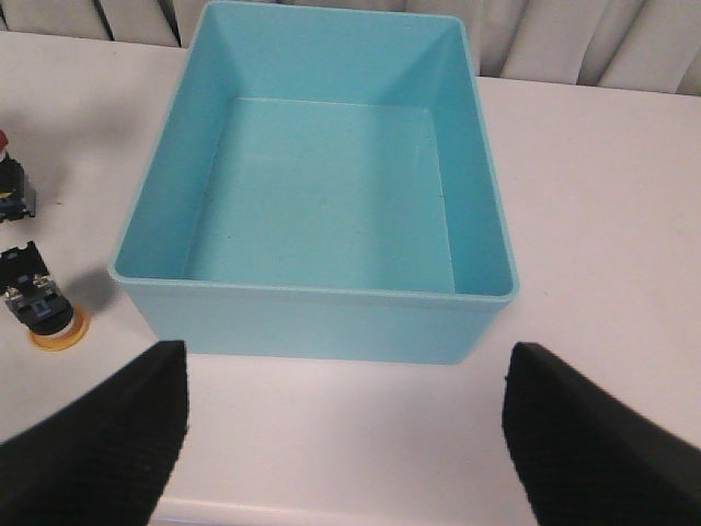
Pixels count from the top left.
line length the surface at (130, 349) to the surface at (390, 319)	19.0 cm
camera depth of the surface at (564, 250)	47.1 cm
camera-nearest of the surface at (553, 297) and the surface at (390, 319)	the surface at (390, 319)
